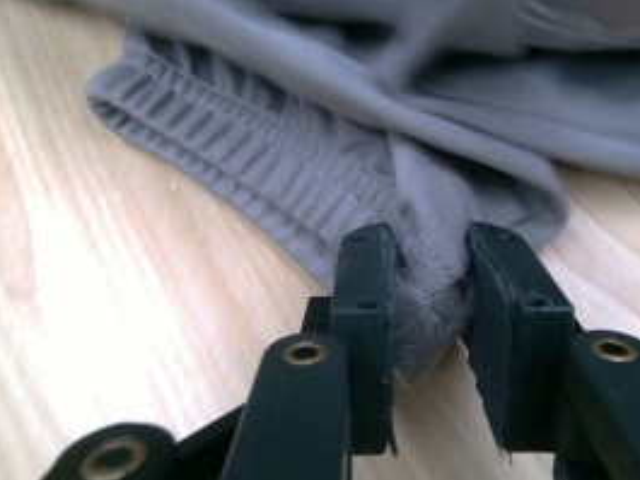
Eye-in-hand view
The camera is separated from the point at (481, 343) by 0.086 m.
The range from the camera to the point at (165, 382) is 0.131 m.
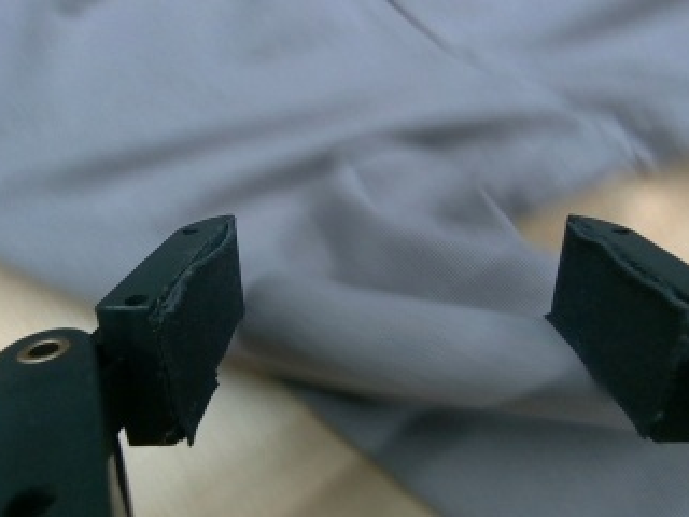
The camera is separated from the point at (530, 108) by 0.182 m.
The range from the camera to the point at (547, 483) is 0.121 m.
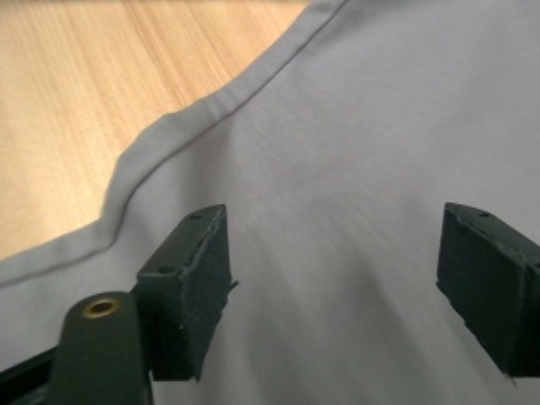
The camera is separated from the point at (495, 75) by 0.167 m.
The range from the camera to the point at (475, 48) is 0.172 m.
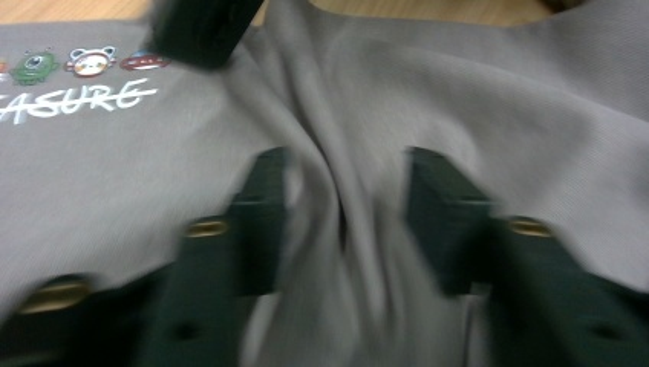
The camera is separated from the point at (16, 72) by 0.150 m.
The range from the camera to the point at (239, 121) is 0.128 m.
